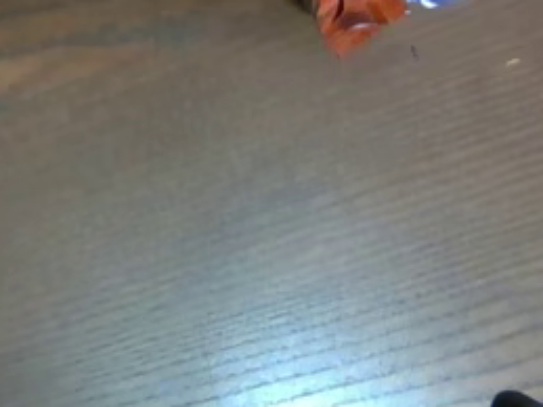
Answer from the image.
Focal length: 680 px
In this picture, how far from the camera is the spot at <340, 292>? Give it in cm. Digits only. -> 28.1
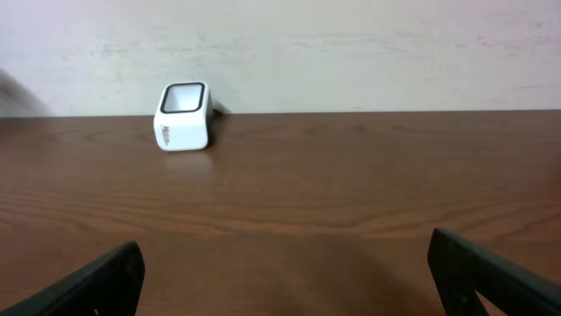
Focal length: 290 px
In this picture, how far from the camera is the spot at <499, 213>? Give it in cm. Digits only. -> 33.1
